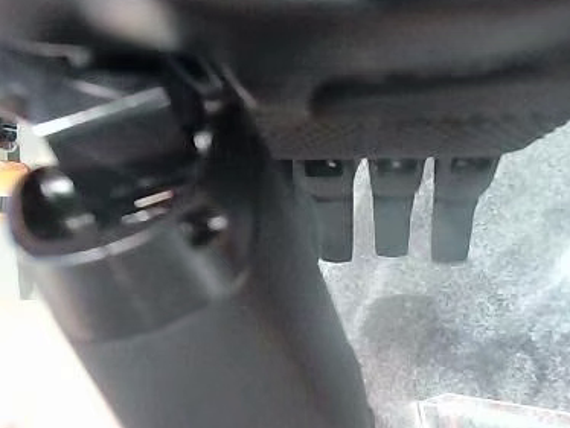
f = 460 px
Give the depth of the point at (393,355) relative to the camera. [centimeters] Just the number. 63.6
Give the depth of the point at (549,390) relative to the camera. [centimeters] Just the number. 48.8
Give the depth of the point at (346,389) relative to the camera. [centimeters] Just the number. 7.4
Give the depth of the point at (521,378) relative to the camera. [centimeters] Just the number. 51.1
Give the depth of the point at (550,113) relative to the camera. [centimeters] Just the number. 5.9
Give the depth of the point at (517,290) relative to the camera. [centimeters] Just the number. 52.9
